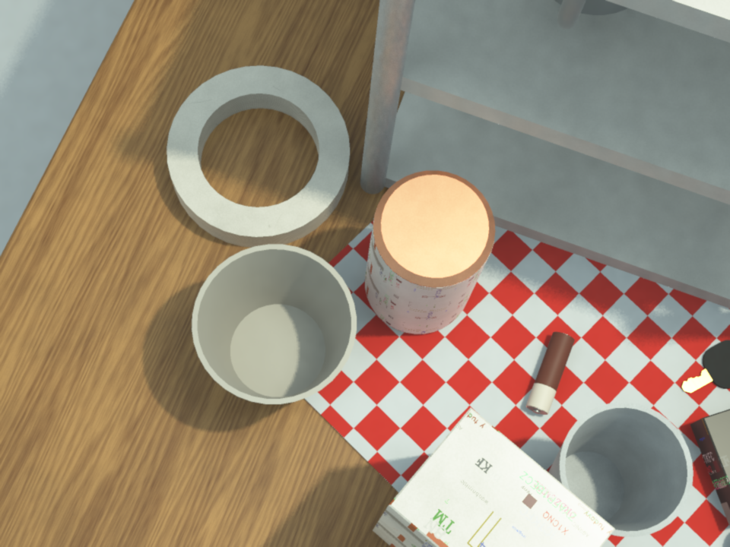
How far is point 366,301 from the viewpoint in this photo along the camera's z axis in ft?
2.617

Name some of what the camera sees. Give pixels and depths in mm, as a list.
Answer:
- can (427,250): 681 mm
- battery (550,373): 776 mm

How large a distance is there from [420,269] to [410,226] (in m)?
0.024

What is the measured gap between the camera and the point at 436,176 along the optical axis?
69.2cm

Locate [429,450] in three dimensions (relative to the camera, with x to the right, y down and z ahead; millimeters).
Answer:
(39, 107, 774)

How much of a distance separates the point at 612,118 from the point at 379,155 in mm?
153

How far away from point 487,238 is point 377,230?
5.9 centimetres

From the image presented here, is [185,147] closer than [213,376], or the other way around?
[213,376]

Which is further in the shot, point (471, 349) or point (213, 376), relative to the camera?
point (471, 349)

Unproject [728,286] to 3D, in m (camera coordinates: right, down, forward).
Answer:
(0.226, 0.008, 0.792)

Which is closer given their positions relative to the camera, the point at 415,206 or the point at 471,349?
the point at 415,206

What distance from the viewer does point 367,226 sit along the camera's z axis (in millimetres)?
811

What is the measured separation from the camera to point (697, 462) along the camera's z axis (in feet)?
2.556

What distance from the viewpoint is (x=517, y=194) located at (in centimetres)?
80.3

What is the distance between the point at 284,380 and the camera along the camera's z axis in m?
0.778

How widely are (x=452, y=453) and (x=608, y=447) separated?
0.598ft

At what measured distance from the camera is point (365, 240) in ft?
2.652

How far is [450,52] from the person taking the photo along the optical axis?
660mm
